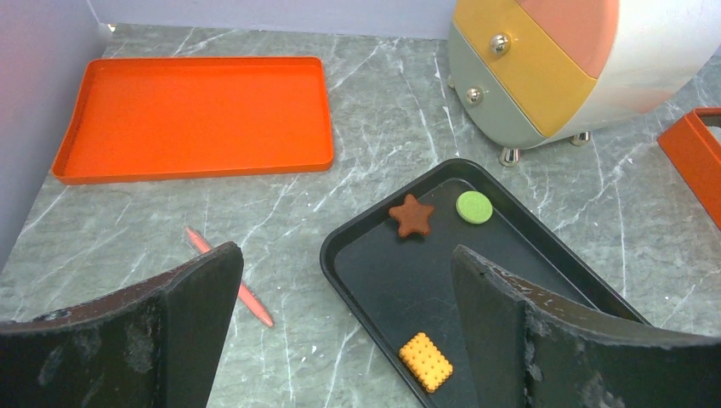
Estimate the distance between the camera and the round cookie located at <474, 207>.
45 cm.
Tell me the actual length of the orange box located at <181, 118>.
32 cm.
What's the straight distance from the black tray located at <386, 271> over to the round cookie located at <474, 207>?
14 cm.
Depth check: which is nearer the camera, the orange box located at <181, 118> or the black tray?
The black tray.
